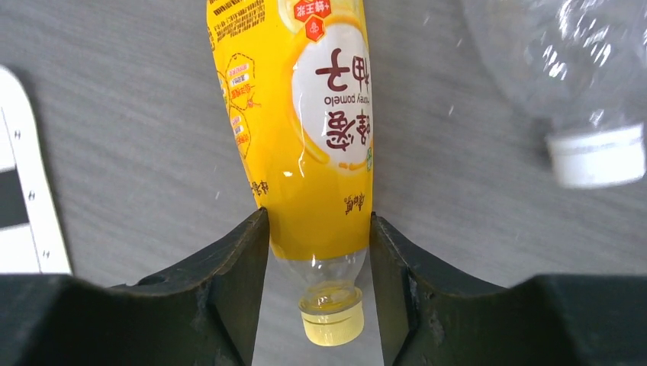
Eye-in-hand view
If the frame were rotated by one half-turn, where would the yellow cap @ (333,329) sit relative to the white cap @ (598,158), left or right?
right
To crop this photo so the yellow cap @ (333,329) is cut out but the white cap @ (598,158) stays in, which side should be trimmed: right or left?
left
